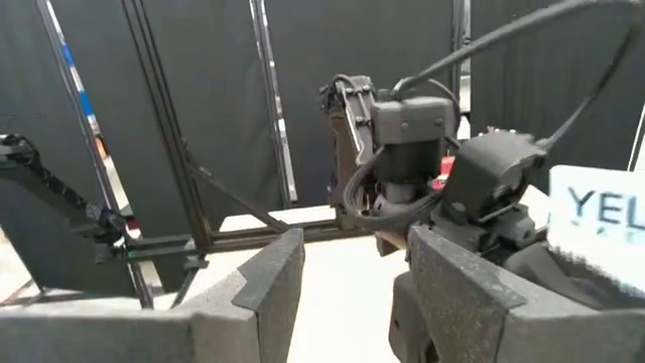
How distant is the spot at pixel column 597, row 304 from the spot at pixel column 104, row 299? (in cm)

252

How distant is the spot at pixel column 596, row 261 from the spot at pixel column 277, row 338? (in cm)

17

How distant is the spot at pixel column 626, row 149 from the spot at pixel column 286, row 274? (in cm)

212

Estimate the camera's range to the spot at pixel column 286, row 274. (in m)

0.08

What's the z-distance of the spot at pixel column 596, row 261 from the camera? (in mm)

158

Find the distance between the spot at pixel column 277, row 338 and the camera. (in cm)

7

